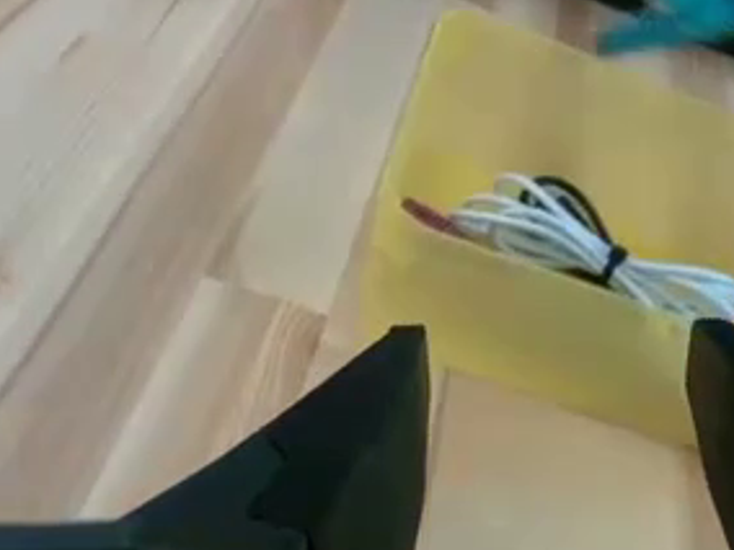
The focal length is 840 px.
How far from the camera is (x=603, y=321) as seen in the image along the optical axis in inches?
10.01

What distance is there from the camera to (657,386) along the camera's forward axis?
0.889ft

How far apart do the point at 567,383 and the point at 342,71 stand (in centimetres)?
18.3

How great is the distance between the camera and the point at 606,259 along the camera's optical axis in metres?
0.310

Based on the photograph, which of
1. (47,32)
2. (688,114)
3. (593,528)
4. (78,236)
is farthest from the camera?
(47,32)

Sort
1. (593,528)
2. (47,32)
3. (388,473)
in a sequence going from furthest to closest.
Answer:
1. (47,32)
2. (593,528)
3. (388,473)

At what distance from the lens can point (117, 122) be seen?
12.88 inches

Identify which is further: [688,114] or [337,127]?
[337,127]

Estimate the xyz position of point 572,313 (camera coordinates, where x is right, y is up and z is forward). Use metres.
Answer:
(0.064, -0.012, 0.255)

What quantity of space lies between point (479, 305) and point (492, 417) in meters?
0.044

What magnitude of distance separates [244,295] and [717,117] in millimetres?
198

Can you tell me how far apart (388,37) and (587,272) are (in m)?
0.169

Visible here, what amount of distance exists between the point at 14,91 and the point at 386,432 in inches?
11.44

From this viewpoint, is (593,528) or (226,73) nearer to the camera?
(593,528)

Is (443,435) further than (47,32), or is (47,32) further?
(47,32)

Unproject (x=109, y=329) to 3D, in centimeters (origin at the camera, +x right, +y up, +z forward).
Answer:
(-7.8, -1.6, 27.2)

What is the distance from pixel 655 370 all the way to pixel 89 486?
17.0 cm

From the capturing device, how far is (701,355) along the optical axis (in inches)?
3.83

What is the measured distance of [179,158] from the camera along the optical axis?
0.324m

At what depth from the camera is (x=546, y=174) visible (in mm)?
356

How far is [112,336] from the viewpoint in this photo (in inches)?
10.69

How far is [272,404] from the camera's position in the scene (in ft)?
0.886

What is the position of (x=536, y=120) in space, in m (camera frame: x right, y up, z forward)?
(0.070, 0.064, 0.338)
